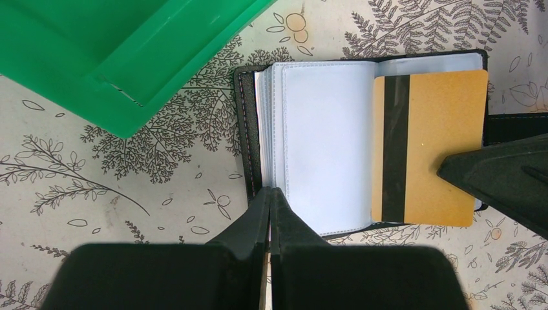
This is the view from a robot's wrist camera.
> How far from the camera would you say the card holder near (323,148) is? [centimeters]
About 15.1 cm.
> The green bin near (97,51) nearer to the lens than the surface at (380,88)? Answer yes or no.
Yes.
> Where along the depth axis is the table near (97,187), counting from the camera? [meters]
About 0.138 m.
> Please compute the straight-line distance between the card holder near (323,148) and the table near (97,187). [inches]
About 4.6 in.
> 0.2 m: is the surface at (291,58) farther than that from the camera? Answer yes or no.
No.
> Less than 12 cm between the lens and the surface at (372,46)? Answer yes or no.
No.
